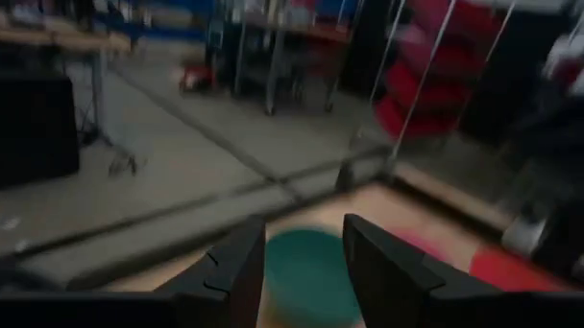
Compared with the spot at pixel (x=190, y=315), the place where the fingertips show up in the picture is higher.
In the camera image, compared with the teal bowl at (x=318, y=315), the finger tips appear higher.
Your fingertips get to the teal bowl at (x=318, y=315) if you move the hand 3.0 centimetres right, 18.7 centimetres down and 15.3 centimetres forward.
